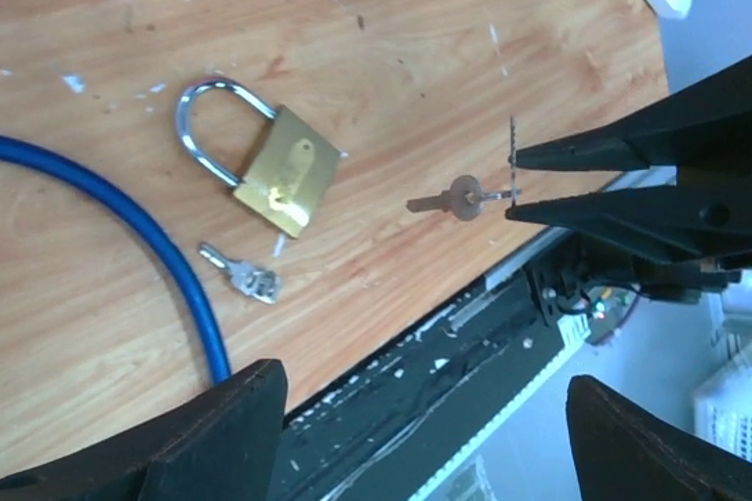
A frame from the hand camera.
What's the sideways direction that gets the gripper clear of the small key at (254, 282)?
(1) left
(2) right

2

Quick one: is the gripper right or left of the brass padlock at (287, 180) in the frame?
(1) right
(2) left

1

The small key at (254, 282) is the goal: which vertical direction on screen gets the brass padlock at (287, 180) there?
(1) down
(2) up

1

